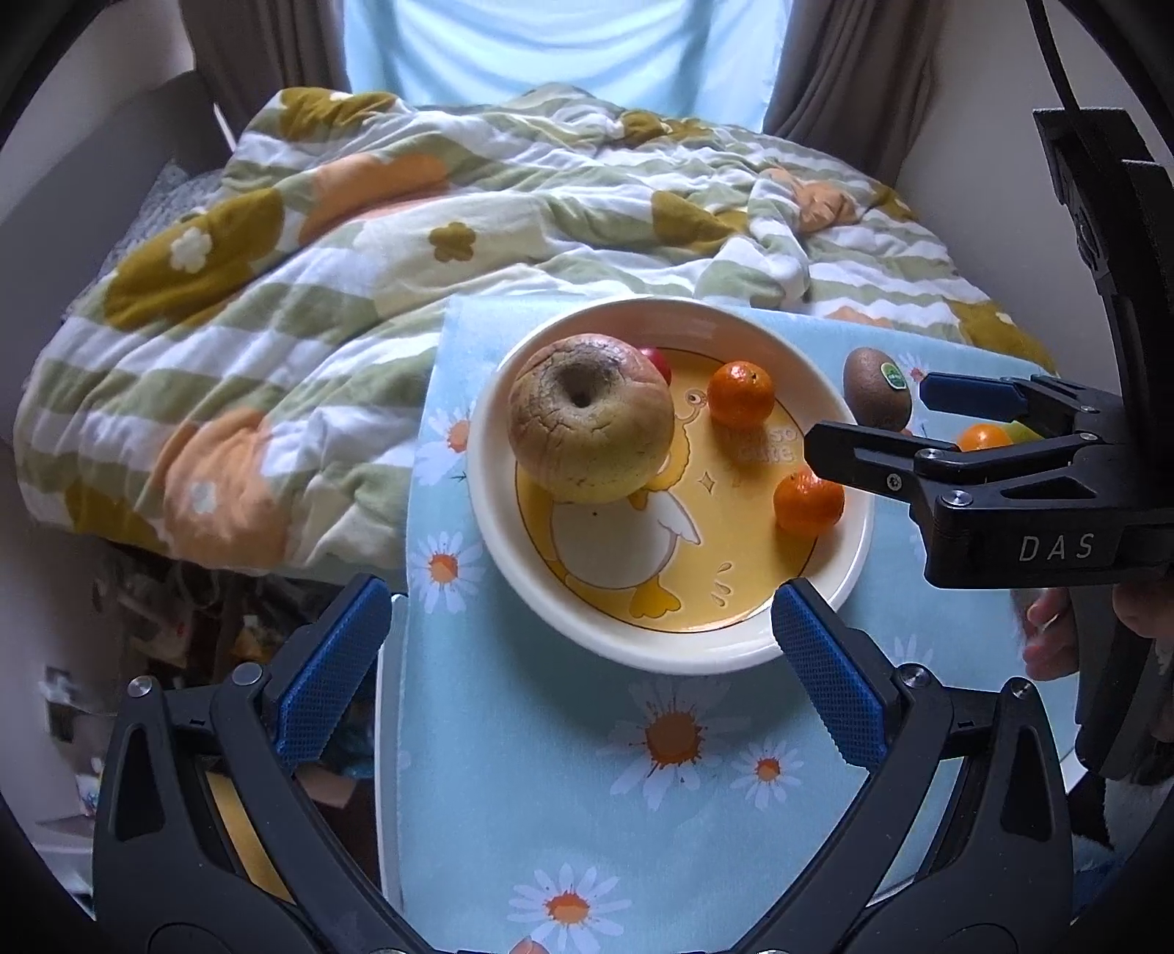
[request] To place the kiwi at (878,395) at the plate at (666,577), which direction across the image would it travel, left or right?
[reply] left
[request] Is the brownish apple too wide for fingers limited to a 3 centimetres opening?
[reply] yes
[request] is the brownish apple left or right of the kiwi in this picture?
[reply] left
